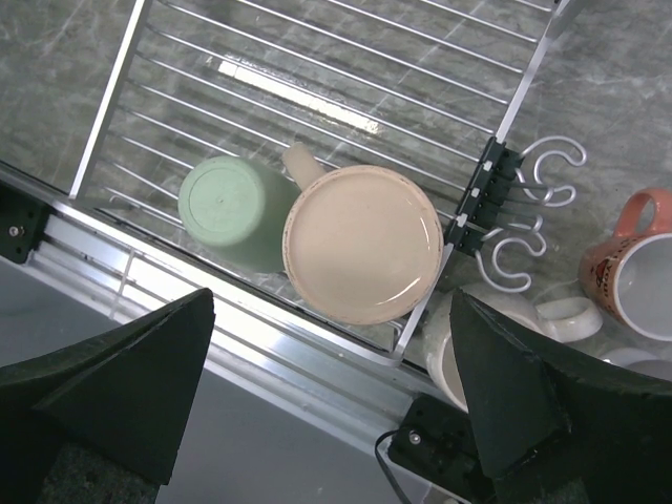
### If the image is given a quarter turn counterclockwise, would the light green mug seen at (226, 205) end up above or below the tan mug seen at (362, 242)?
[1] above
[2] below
2

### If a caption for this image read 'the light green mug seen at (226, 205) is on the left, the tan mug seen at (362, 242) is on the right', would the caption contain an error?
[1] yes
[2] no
2

